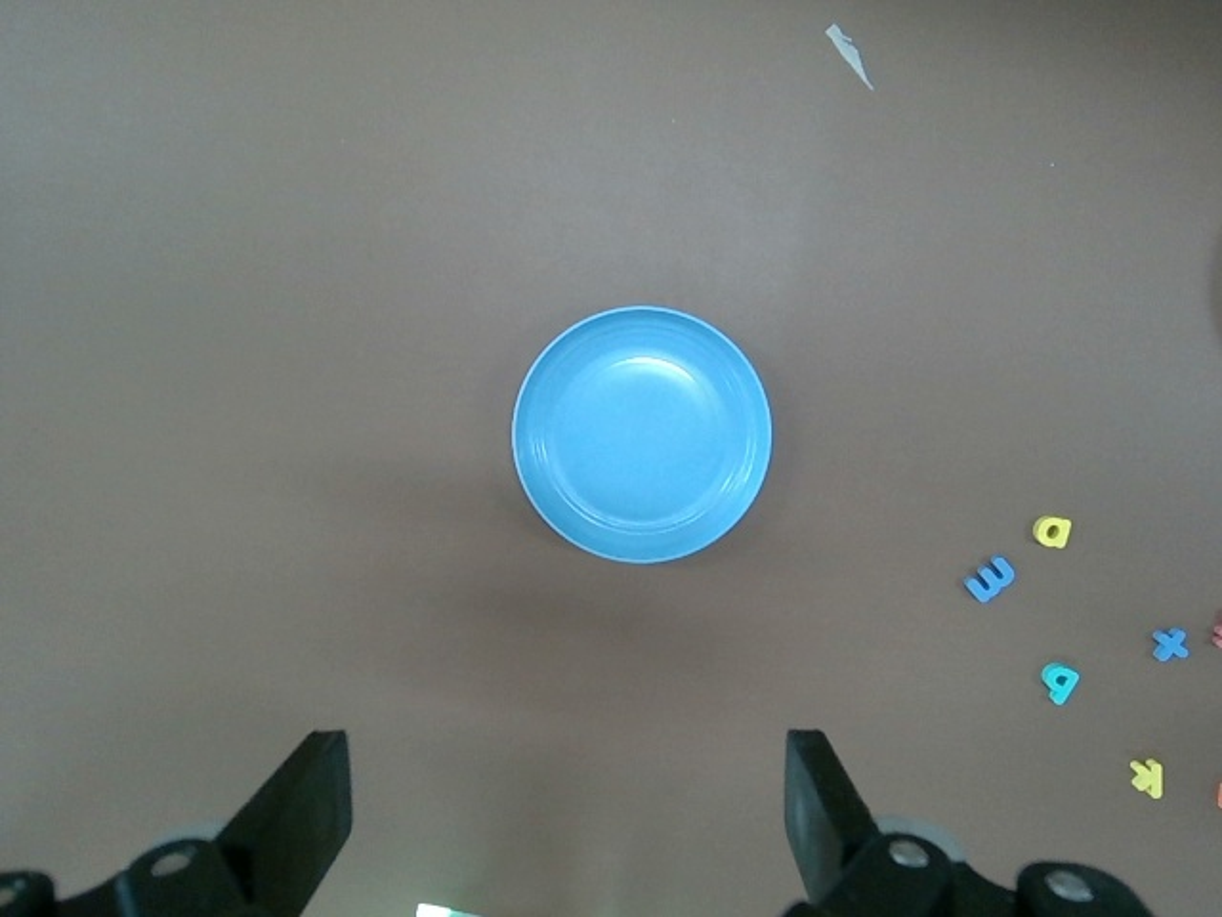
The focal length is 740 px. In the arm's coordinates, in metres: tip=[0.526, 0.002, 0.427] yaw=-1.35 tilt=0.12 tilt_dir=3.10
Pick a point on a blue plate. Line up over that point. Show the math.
Blue plate: at (642, 421)
Spot straight below the gripper: (620, 436)
Offset right in the image: about 0.018 m
Offset up in the image: about 0.011 m
Image right, in the arm's axes = (cos(yaw), sin(yaw)) = (cos(-1.35), sin(-1.35)) = (0.219, -0.976)
Image up, in the arm's axes = (-sin(yaw), cos(yaw)) = (0.976, 0.219)
Move = offset right * image right + offset up * image up = 0.018 * (0.219, -0.976) + 0.011 * (0.976, 0.219) = (0.015, -0.015) m
Goal = tip + move = (0.526, 0.002) + (0.015, -0.015) = (0.541, -0.013) m
Length of the move = sqrt(0.015^2 + (-0.015)^2) = 0.021 m
Lined up before moving (within 0.02 m)? 0.021 >= 0.02, so no
